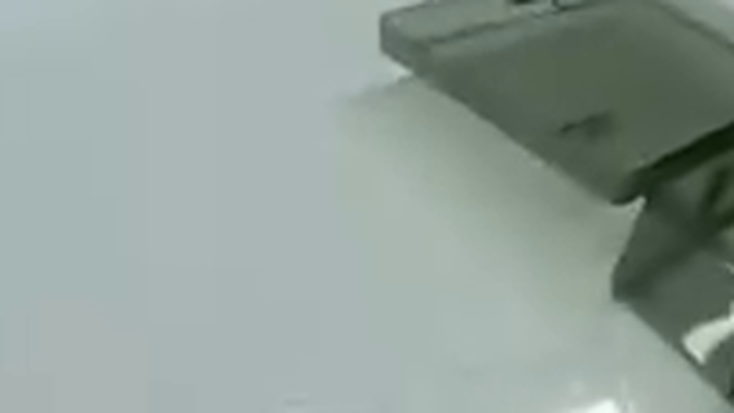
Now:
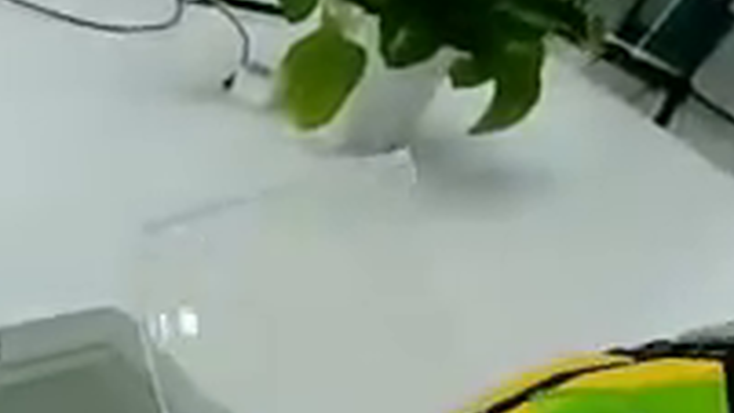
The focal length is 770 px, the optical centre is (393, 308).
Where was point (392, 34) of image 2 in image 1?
out of view
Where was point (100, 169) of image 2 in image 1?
out of view
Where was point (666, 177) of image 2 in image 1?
out of view
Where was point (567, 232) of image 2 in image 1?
out of view
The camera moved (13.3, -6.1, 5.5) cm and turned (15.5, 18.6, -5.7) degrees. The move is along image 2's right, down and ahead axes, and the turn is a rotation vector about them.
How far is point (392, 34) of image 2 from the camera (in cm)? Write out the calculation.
In image 1: out of view, so can't triangulate
Depth ≈ 61.9 cm
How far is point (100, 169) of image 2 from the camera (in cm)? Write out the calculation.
In image 1: out of view, so can't triangulate
Depth ≈ 48.3 cm
